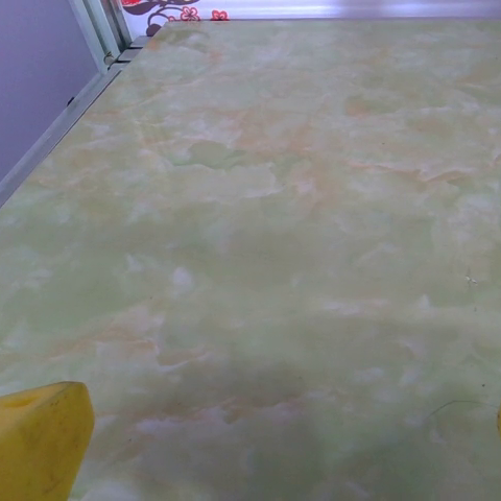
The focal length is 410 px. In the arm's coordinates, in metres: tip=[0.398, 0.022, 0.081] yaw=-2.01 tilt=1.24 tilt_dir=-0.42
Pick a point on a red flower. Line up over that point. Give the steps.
Red flower: at (218, 15)
Where the gripper would land: (305, 460)
Offset right in the image ~ -0.084 m
Offset up in the image ~ 0.412 m
Image right, in the arm's axes = (cos(yaw), sin(yaw)) = (cos(-2.01), sin(-2.01)) = (-0.425, -0.905)
Image up, in the arm's axes = (-sin(yaw), cos(yaw)) = (0.905, -0.425)
Move = offset right * image right + offset up * image up = -0.084 * (-0.425, -0.905) + 0.412 * (0.905, -0.425) = (0.409, -0.099) m
Target = tip + move = (0.398, 0.022) + (0.409, -0.099) = (0.807, -0.077) m
Length of the move = sqrt(0.409**2 + (-0.099)**2) = 0.421 m
Already lined up (within 0.02 m)? 0.421 >= 0.02, so no
